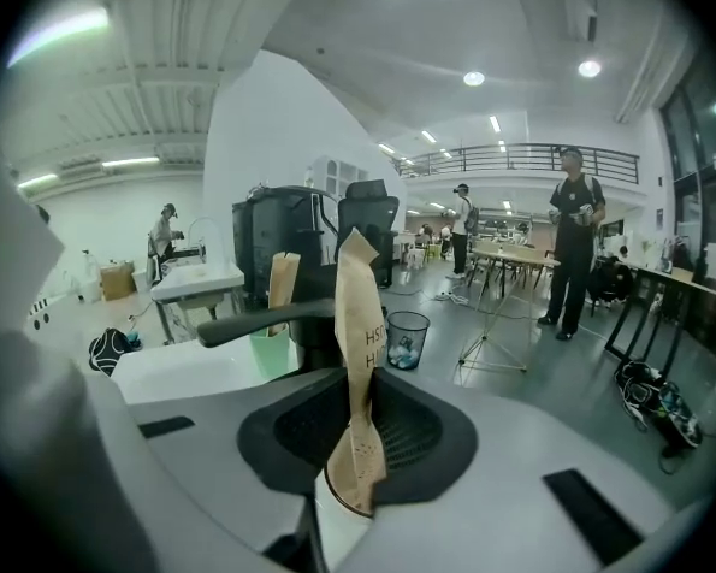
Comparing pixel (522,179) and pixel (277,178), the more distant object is pixel (522,179).
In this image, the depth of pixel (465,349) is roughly 112 centimetres.
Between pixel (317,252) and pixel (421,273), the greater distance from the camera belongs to pixel (421,273).
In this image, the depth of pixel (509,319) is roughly 149 centimetres.
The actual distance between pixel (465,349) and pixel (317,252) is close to 132 centimetres.
